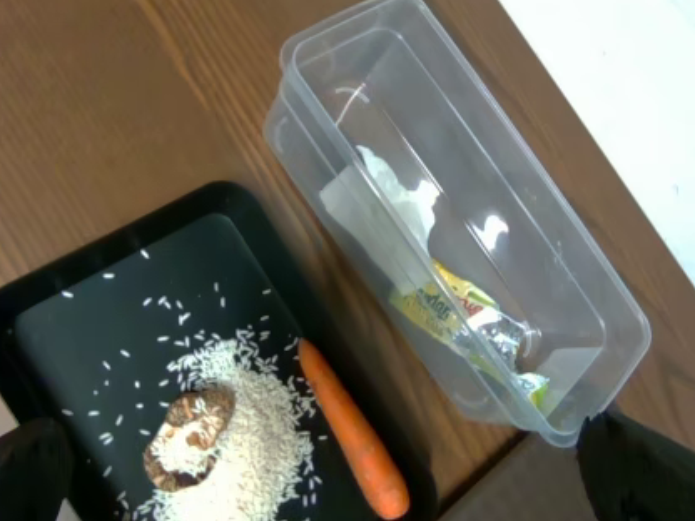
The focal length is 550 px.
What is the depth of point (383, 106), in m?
0.473
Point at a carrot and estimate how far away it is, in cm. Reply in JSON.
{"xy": [376, 473], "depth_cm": 36.8}
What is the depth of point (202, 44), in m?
0.434
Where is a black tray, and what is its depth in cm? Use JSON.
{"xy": [45, 334], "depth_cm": 34.0}
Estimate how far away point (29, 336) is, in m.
0.336
